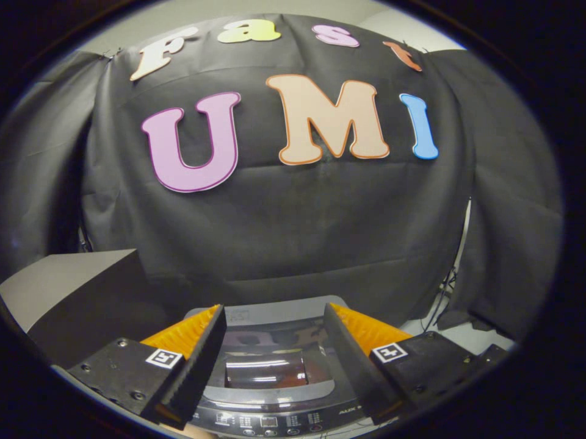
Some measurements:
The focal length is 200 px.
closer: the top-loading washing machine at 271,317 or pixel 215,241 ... The top-loading washing machine at 271,317
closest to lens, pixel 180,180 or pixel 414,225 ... Pixel 180,180
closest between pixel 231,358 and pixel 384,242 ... Pixel 231,358
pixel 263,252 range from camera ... 55.9 centimeters
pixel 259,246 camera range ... 55.4 centimeters
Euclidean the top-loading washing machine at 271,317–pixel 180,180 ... 46.5 centimeters
